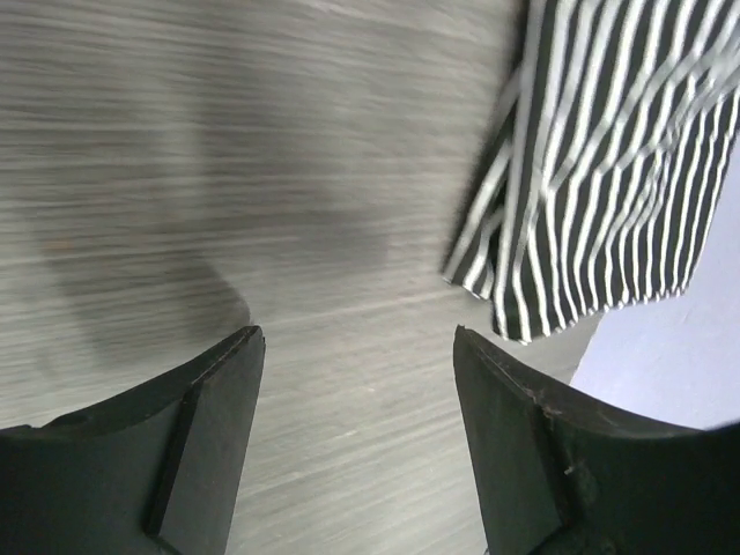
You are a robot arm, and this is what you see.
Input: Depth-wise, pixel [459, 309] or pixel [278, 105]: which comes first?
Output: pixel [278, 105]
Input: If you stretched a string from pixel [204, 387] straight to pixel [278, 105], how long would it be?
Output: 76 millimetres
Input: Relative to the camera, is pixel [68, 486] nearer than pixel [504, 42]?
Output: yes
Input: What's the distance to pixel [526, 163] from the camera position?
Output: 164 millimetres
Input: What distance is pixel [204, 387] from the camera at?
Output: 96 millimetres
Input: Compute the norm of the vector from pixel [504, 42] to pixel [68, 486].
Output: 163 millimetres
